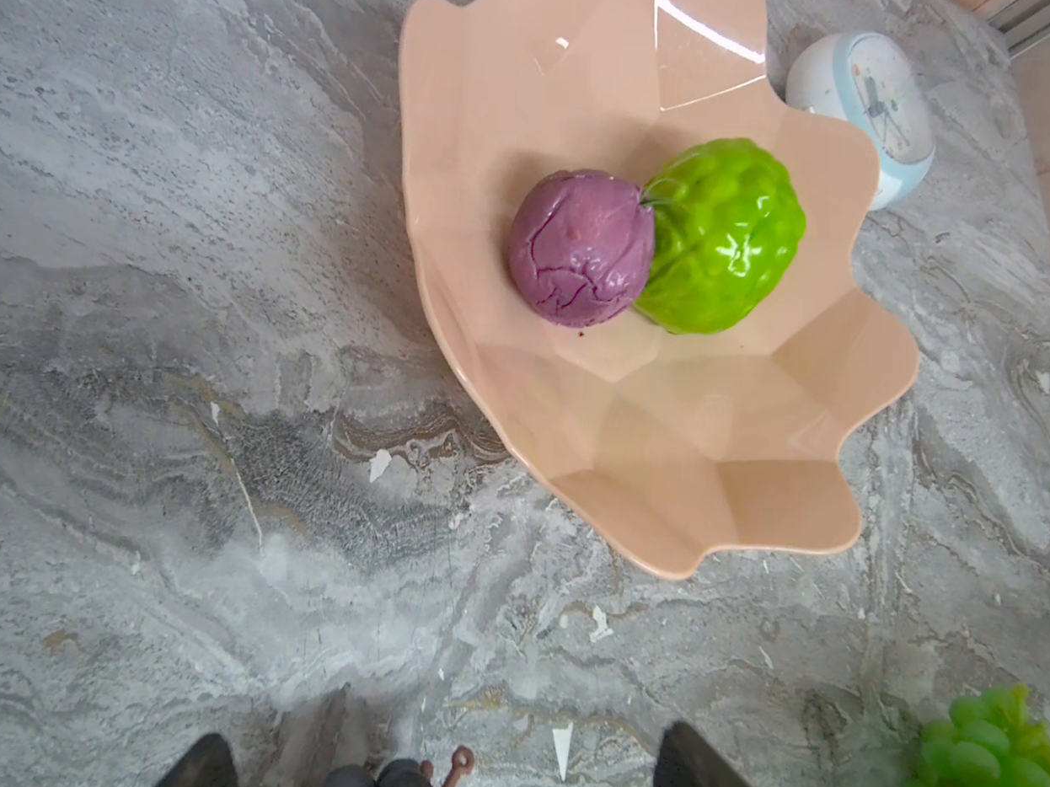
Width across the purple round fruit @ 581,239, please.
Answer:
56 millimetres
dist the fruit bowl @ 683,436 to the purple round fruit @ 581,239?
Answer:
102 millimetres
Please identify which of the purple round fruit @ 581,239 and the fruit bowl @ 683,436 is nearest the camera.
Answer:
the purple round fruit
